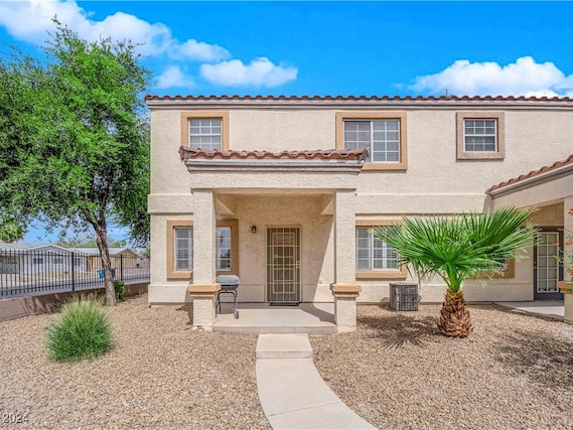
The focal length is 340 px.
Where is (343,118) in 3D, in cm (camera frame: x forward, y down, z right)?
(1184, -334, 199)

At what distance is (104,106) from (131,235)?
7133 mm

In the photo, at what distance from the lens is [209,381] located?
5423 millimetres

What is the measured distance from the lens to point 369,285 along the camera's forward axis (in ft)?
37.5

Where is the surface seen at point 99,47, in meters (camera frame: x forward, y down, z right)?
(12.04, -5.78, -6.47)

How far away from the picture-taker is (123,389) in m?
5.22

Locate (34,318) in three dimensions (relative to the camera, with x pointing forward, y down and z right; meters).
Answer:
(10.72, 3.18, -7.71)

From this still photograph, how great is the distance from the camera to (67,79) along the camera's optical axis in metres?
11.2

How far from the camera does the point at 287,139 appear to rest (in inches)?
469

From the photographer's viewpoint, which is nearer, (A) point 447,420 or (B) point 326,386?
(A) point 447,420

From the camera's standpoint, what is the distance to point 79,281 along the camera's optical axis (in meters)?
14.3

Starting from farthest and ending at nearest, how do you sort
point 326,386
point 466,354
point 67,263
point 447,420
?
1. point 67,263
2. point 466,354
3. point 326,386
4. point 447,420

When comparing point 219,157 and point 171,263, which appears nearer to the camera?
point 219,157

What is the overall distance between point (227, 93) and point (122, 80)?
398 centimetres

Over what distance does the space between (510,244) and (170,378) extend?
6801mm

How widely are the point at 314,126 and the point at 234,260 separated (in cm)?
535

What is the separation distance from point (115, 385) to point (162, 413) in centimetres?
130

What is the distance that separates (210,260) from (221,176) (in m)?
1.97

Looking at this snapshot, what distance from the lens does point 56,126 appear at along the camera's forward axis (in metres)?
10.8

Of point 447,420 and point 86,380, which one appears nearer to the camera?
point 447,420

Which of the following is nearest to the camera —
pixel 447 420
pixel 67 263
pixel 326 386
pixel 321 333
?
pixel 447 420

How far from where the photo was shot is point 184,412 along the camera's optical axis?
15.0 feet

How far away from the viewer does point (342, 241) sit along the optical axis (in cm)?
795
